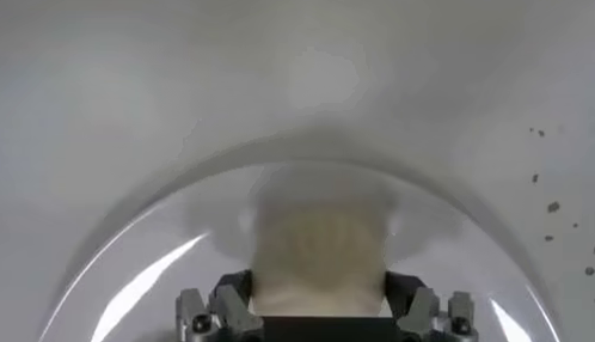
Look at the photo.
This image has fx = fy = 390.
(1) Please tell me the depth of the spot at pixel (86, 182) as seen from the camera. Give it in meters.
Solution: 0.253 m
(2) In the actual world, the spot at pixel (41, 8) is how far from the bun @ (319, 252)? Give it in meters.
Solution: 0.251 m
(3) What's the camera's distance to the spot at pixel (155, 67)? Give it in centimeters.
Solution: 26.6 cm
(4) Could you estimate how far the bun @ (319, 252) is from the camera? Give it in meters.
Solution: 0.233 m
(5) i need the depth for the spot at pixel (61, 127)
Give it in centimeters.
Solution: 25.9 cm
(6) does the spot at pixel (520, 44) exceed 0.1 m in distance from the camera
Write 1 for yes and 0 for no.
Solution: 1
